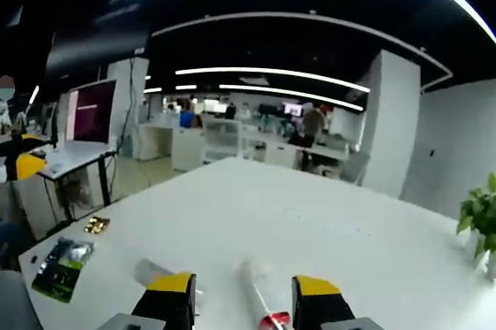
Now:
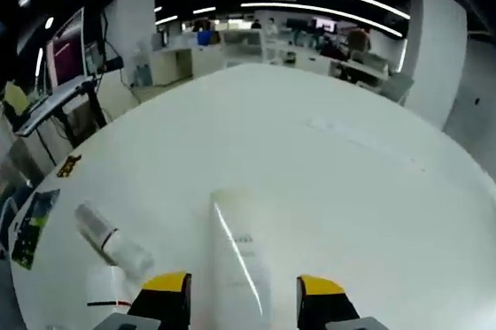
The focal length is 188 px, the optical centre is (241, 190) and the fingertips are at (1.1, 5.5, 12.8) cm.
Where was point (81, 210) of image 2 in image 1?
[144, 264]
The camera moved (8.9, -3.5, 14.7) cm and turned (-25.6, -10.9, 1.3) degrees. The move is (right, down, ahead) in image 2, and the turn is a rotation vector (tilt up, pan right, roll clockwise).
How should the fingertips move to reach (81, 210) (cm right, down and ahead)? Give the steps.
Match in image 1: (144, 264)
Lens distortion: too large to triangulate
Estimated depth ≈ 15.9 cm
Right of the camera ≈ -18.8 cm
Down from the camera ≈ 2.3 cm
Offset = (right, down, depth) − fingertips = (-18.8, 2.3, 15.9) − (1.1, 5.5, 12.8) = (-19.9, -3.2, 3.1) cm
If I closed now, would that point be between the fingertips? no
